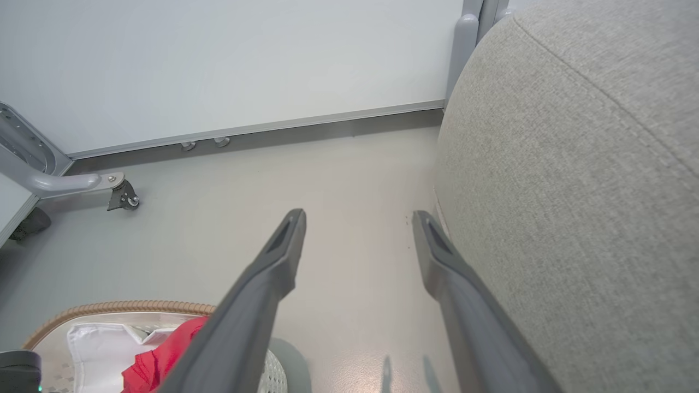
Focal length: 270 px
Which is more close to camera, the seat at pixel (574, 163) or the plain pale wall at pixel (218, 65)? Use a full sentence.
Comparing how far the seat at pixel (574, 163) and the plain pale wall at pixel (218, 65) are from the camera, the nearer is the seat.

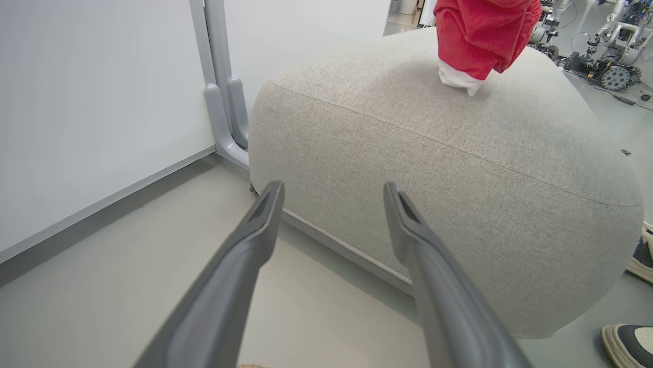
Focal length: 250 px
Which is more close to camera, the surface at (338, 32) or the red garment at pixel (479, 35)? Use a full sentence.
Comparing how far the surface at (338, 32) and the red garment at pixel (479, 35) are from the camera, the nearer is the red garment at pixel (479, 35).

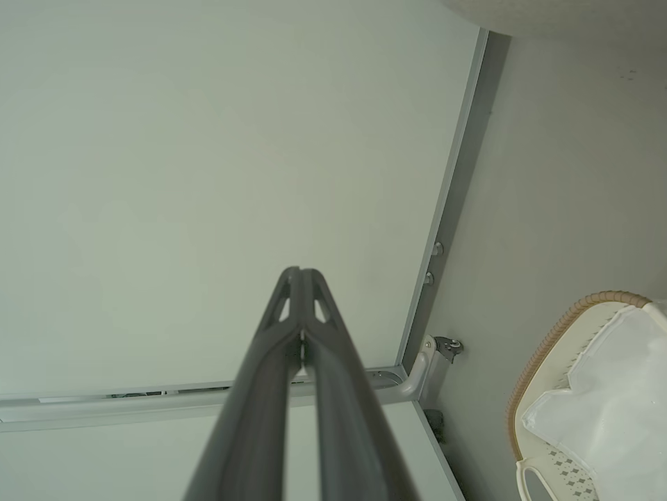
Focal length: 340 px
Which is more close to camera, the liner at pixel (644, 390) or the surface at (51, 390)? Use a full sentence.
Comparing how far the liner at pixel (644, 390) and the surface at (51, 390) are from the camera, the nearer is the liner at pixel (644, 390).

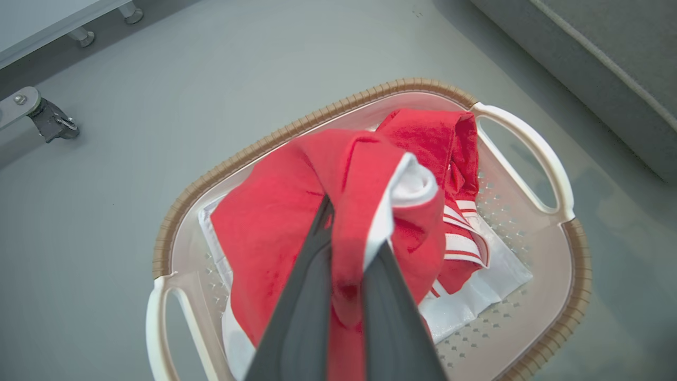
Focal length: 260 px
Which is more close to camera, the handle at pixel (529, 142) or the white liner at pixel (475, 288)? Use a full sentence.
Comparing how far the handle at pixel (529, 142) and the white liner at pixel (475, 288) are from the camera, the nearer is the handle.

